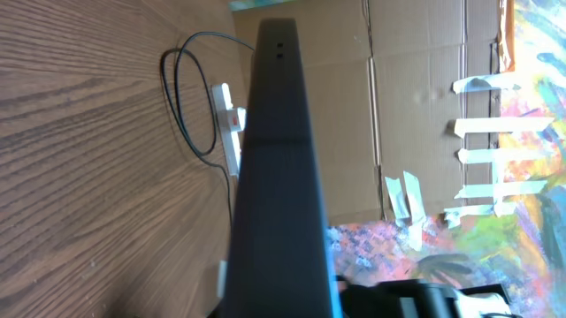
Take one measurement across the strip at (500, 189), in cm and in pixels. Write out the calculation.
Actual size ≈ 31.2 cm
Endpoints: (459, 192), (542, 187)
Size in pixels = √((542 - 459)² + (192 - 187)²) = 83 px
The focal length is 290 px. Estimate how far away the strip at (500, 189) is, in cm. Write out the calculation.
Depth = focal length × actual size / size in pixels = 290 × 31.2 / 83 = 109.0 cm
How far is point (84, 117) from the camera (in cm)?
24.1
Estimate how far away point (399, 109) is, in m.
1.013
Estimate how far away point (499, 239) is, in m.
1.127
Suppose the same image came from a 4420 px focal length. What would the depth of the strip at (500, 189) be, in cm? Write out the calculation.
Depth = focal length × actual size / size in pixels = 4420 × 31.2 / 83 = 1661.5 cm
